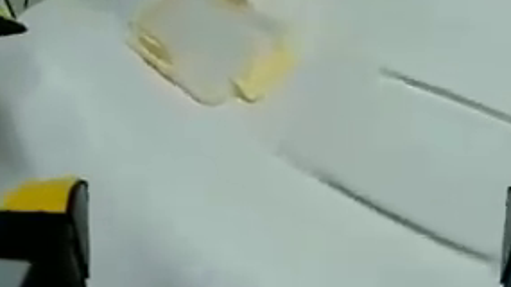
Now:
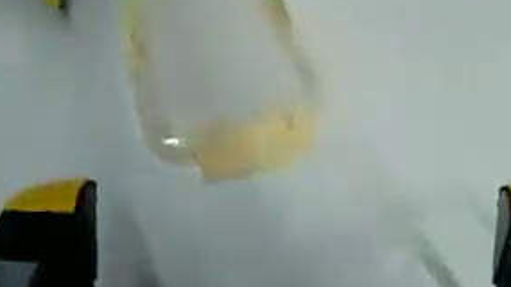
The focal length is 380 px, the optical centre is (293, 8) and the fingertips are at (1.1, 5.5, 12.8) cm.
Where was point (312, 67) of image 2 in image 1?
[281, 21]
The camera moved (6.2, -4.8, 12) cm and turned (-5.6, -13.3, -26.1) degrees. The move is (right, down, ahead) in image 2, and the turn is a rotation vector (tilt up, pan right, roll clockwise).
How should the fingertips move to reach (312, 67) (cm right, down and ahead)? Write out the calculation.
Match in image 1: (281, 21)
Lens distortion: small
With the camera's turn undone = (281, 21) rotated by (5.6, 13.3, 26.1) degrees = (371, -2)
Shift in y = -2 − 67 = -69 px
Pixels from centre = -2 − 8 = -10 px
Depth = (focal length × move down − pixels from centre × move ahead) / shift = (380 × (-4.8) − (-10) × 12) / (-69) = (-1824 − (-120)) / (-69) = -1704 / (-69) = 24.7 cm
Right of the camera = (x − centre x) × depth / focal length = (312 − 293) × 24.7 / 380 = 1.2 cm
Down from the camera = (y − centre y) × depth / focal length = (67 − 8) × 24.7 / 380 = 3.8 cm
From the fingertips = (right, down, depth) − fingertips = (1.2, 3.8, 24.7) − (1.1, 5.5, 12.8) = (0.1, -1.7, 11.9) cm
Would the fingertips close on that exact spot? no
